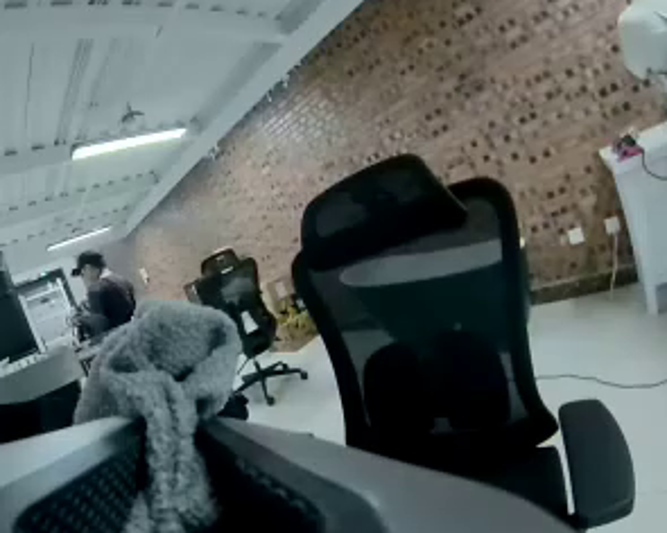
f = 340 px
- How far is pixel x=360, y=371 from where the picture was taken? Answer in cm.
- 86.6 centimeters
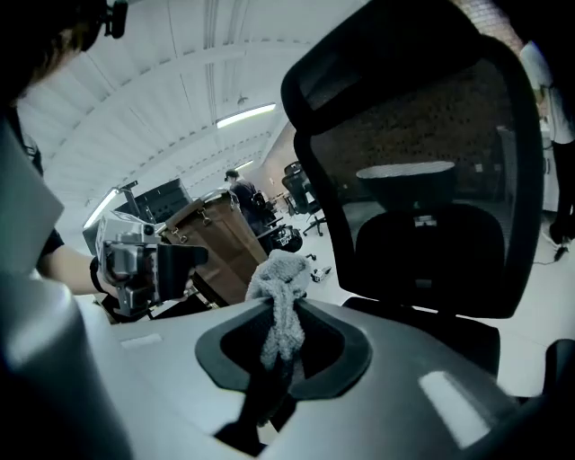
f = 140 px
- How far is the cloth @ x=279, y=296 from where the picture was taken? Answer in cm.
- 9.6 centimeters
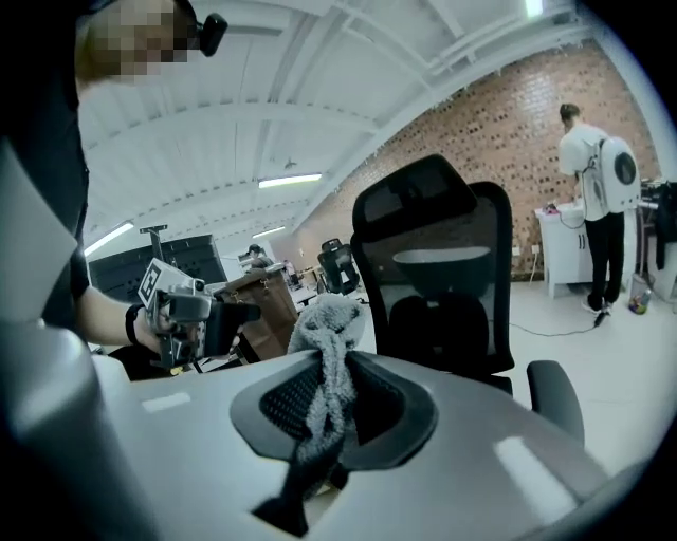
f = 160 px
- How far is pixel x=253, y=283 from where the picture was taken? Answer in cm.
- 60.6 centimeters
